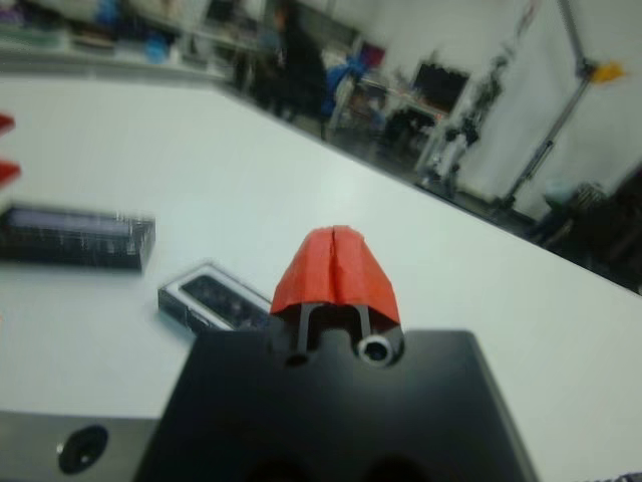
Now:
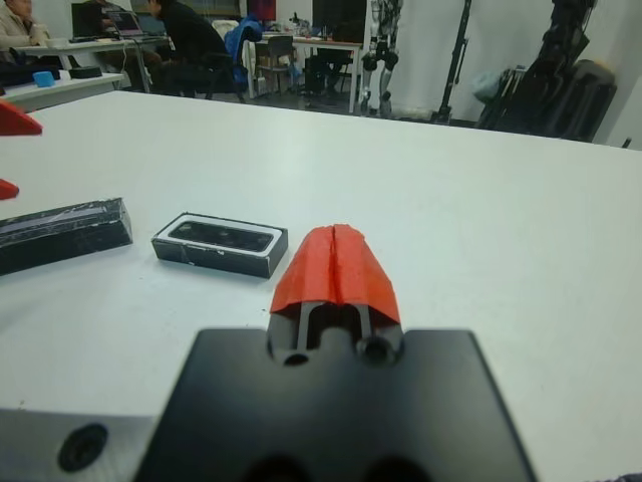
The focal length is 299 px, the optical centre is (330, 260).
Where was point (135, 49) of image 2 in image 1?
[247, 54]
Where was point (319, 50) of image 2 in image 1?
[407, 106]
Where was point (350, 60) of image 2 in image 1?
[432, 124]
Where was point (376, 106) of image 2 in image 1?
[442, 173]
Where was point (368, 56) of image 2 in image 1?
[451, 128]
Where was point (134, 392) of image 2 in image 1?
out of view
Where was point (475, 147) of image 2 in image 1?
[538, 275]
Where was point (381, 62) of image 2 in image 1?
[461, 136]
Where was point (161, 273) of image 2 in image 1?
[155, 328]
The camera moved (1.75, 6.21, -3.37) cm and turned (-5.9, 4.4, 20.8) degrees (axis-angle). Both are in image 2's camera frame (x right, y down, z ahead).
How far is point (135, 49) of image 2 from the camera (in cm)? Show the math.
Match in image 1: (247, 54)
Lens distortion: small
With the camera's turn undone = (247, 54) rotated by (5.9, -4.4, -20.8) degrees = (132, 51)
Disparity in x = 132 - 135 = -3 px, too small to triangulate
Depth by eye ≈ 263.4 cm
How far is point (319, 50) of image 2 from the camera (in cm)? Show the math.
Match in image 1: (407, 106)
Lens distortion: small
With the camera's turn undone = (407, 106) rotated by (5.9, -4.4, -20.8) degrees = (319, 52)
Disparity in y = 52 - 50 = 2 px, too small to triangulate
Depth by eye ≈ 346.1 cm
